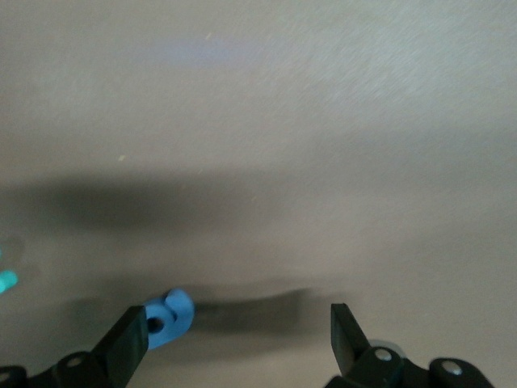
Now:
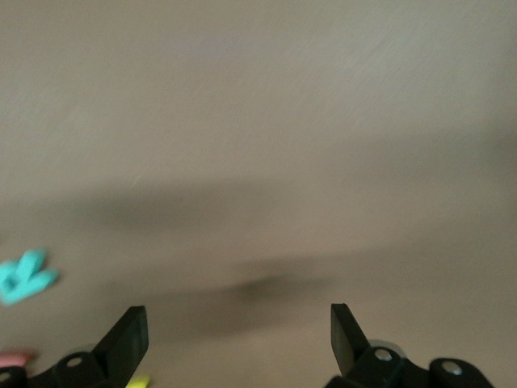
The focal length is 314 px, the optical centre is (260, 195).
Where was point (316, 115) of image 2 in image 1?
[357, 80]
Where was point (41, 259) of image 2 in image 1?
out of view
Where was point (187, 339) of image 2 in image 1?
[184, 361]
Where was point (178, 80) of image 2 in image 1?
[179, 27]
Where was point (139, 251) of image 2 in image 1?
[124, 251]
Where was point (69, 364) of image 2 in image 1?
on the gripper
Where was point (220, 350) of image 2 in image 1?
[223, 374]
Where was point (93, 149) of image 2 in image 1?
[65, 117]
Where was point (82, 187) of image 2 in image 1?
[51, 166]
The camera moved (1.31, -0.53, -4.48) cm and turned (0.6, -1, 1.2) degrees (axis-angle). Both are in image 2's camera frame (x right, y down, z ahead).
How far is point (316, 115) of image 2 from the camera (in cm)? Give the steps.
In image 1: (357, 80)
Lens distortion: small
With the camera's turn undone = (357, 80) rotated by (-0.6, 1, -1.2) degrees = (360, 81)
Parallax in x = 360 - 316 = 44 px
Pixels from centre = 360 - 260 = 100 px
Depth = (focal length * move right - pixels from centre * move ahead) / parallax = (314 * 1.31 - 100 * (-4.48)) / 44 = (411.34 - (-448)) / 44 = 859.34 / 44 = 19.5 cm
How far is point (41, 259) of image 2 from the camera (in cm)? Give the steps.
In image 1: out of view, so can't triangulate
Depth ≈ 20.9 cm
